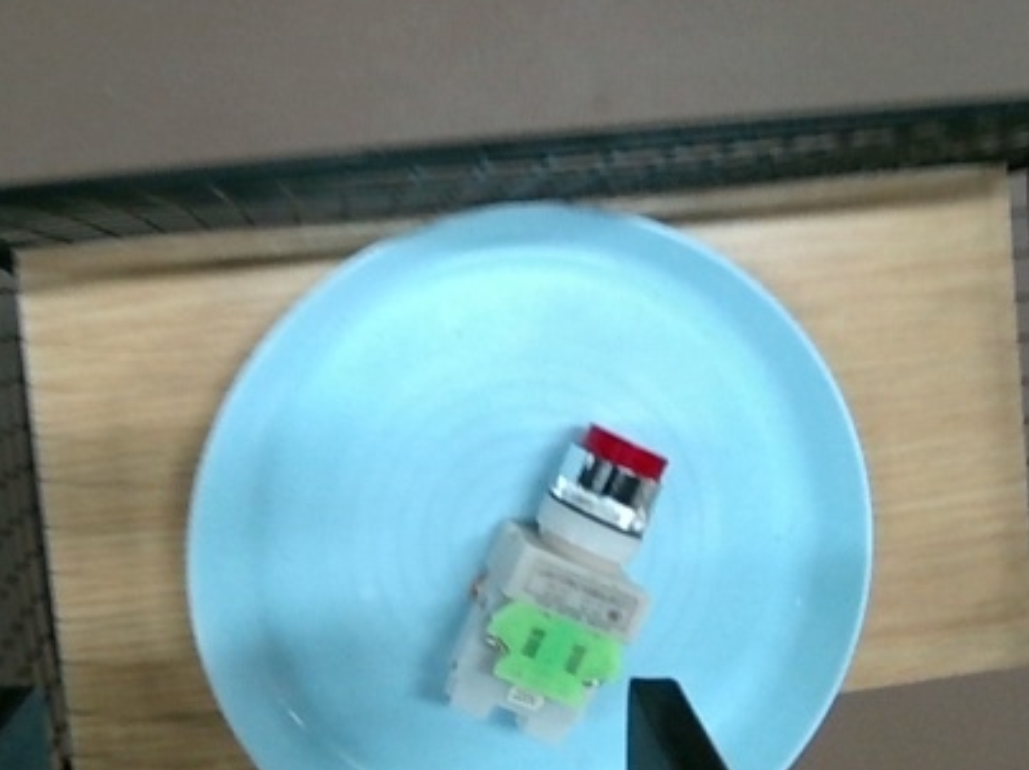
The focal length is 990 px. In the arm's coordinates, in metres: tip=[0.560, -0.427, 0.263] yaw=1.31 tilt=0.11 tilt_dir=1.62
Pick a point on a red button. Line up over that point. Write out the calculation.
Red button: pixel (565, 601)
Where the gripper would land: (328, 537)
Error right in the picture: about 0.058 m
Error up in the picture: about -0.010 m
Picture right, in the arm's axes = (cos(yaw), sin(yaw)) = (cos(1.31), sin(1.31)) = (0.258, 0.966)
Picture up, in the arm's axes = (-sin(yaw), cos(yaw)) = (-0.966, 0.258)
Move = error right * picture right + error up * picture up = 0.058 * (0.258, 0.966) + (-0.010) * (-0.966, 0.258) = (0.025, 0.053) m
Target = tip + move = (0.560, -0.427) + (0.025, 0.053) = (0.585, -0.374) m
Length of the move = sqrt(0.025^2 + 0.053^2) = 0.059 m
Lined up already (within 0.02 m)? 0.059 >= 0.02, so no
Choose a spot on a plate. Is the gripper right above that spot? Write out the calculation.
Plate: pixel (346, 550)
Where the gripper would land: (328, 537)
Error right in the picture: about 0.004 m
Error up in the picture: about -0.004 m
Picture right, in the arm's axes = (cos(yaw), sin(yaw)) = (cos(1.31), sin(1.31)) = (0.258, 0.966)
Picture up, in the arm's axes = (-sin(yaw), cos(yaw)) = (-0.966, 0.258)
Move = error right * picture right + error up * picture up = 0.004 * (0.258, 0.966) + (-0.004) * (-0.966, 0.258) = (0.005, 0.003) m
Target = tip + move = (0.560, -0.427) + (0.005, 0.003) = (0.565, -0.424) m
Length of the move = sqrt(0.005^2 + 0.003^2) = 0.006 m
Lined up (within 0.02 m)? 0.006 < 0.02, so yes
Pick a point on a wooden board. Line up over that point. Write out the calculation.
Wooden board: pixel (118, 473)
Where the gripper would land: (328, 537)
Error right in the picture: about -0.057 m
Error up in the picture: about 0.019 m
Picture right, in the arm's axes = (cos(yaw), sin(yaw)) = (cos(1.31), sin(1.31)) = (0.258, 0.966)
Picture up, in the arm's axes = (-sin(yaw), cos(yaw)) = (-0.966, 0.258)
Move = error right * picture right + error up * picture up = -0.057 * (0.258, 0.966) + 0.019 * (-0.966, 0.258) = (-0.033, -0.050) m
Target = tip + move = (0.560, -0.427) + (-0.033, -0.050) = (0.527, -0.477) m
Length of the move = sqrt((-0.033)^2 + (-0.050)^2) = 0.060 m
Lined up already (within 0.02 m)? 0.060 >= 0.02, so no
